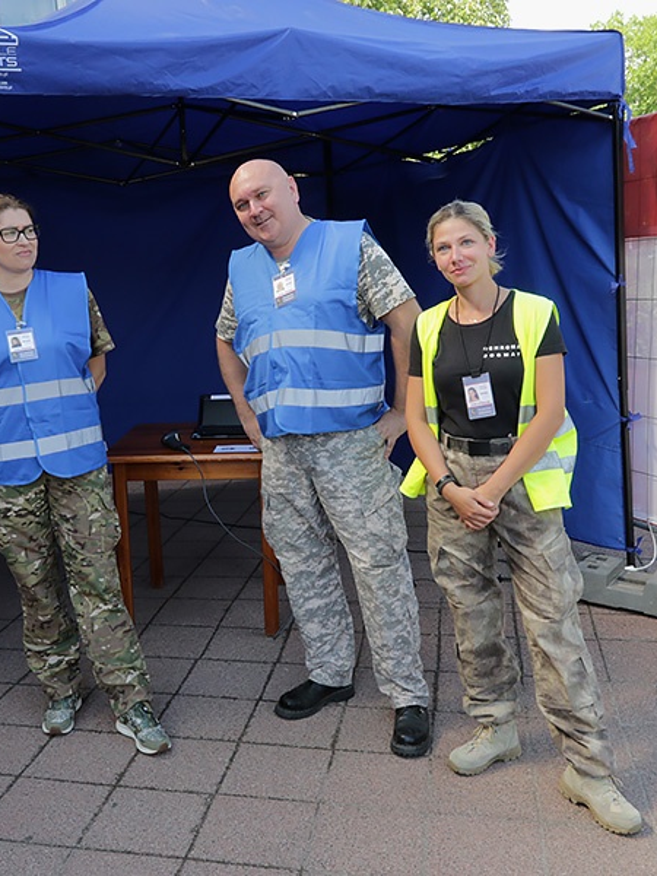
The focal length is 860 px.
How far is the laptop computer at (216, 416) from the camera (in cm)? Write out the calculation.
Edges: (193, 432), (245, 432)
Physical size ≈ 24.0 cm
Size in the image = 245 - 193 = 52 px
Depth = focal length · physical size / size in the image = 860 · 24.0 / 52 = 396.9 cm
